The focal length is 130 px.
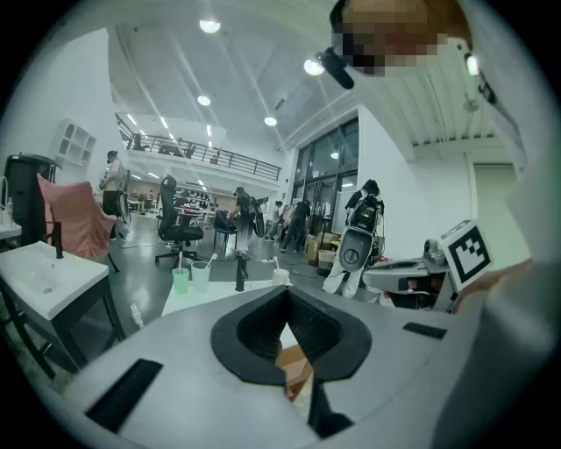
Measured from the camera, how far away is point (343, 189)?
3690mm

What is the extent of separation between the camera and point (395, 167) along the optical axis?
7.007 feet

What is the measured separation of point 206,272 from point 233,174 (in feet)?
19.217

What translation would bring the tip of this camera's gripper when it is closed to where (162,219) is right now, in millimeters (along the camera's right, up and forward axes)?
(-1498, 85, 1177)

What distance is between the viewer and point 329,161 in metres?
4.263

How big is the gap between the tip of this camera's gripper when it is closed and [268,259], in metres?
2.592

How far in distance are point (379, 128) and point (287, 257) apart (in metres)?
3.839

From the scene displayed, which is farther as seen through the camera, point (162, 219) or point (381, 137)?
point (381, 137)

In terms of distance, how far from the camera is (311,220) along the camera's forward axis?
4504mm

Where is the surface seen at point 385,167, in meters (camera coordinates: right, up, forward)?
(2.177, 1.174, 2.330)

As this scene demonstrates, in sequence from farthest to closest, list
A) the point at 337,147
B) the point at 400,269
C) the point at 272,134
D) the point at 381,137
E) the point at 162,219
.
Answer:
the point at 272,134 > the point at 337,147 > the point at 381,137 > the point at 162,219 > the point at 400,269

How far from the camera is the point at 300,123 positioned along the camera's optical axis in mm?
4642

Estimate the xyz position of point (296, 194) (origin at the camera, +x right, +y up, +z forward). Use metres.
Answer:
(0.545, 1.222, 5.667)

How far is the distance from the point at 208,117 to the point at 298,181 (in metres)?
4.998

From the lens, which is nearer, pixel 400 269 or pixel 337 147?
pixel 400 269

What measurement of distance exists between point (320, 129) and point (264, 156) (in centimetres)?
305.6

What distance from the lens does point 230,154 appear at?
549.2 centimetres

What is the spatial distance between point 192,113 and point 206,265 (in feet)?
23.293

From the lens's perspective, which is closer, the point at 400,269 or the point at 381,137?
the point at 400,269

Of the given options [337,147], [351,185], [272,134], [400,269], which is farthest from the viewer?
[272,134]

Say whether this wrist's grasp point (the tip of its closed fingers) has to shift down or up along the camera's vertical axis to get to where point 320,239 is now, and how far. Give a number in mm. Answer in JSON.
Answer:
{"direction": "down", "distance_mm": 363}

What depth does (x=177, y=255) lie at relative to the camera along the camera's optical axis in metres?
1.466

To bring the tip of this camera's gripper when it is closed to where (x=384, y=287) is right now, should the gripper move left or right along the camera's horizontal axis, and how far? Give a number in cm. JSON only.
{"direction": "right", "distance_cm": 13.8}

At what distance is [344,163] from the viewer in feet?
12.192

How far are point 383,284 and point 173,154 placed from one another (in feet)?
23.939

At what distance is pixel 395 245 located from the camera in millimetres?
2054

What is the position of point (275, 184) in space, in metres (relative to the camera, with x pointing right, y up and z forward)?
(-0.421, 1.868, 6.396)
